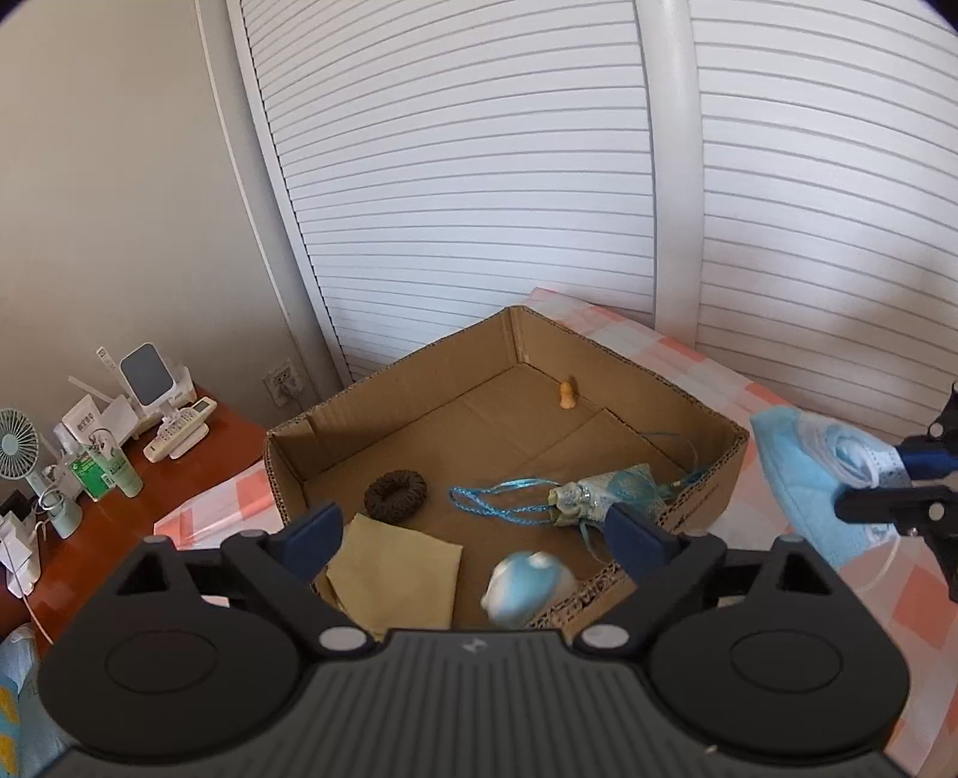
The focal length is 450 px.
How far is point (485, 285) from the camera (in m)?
0.63
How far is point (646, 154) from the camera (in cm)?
38.5
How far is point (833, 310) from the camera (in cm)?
32.4
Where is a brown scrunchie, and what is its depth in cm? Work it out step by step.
Location: (397, 492)
Endpoints: (373, 518), (417, 473)
Span in the image = sqrt((417 - 373)^2 + (518 - 473)^2) = 63 px
Real span: about 4.5 cm
Distance = focal length * real span / span in the image = 450 * 4.5 / 63 = 32.1 cm
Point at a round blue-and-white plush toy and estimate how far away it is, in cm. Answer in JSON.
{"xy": [527, 582], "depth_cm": 20.5}
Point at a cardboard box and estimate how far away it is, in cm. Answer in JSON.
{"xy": [467, 412], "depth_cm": 38.8}
